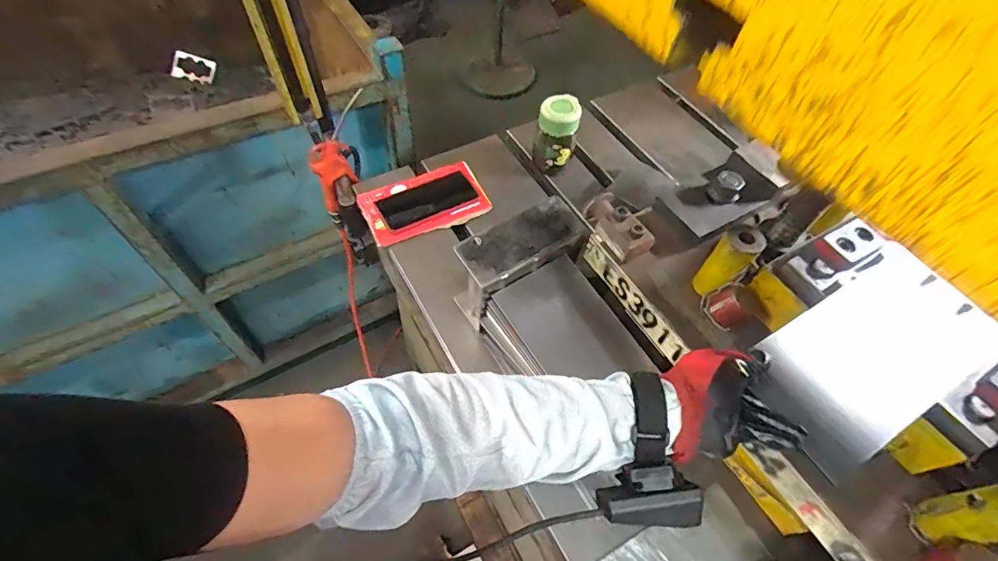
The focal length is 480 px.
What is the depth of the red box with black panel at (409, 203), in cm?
79.7
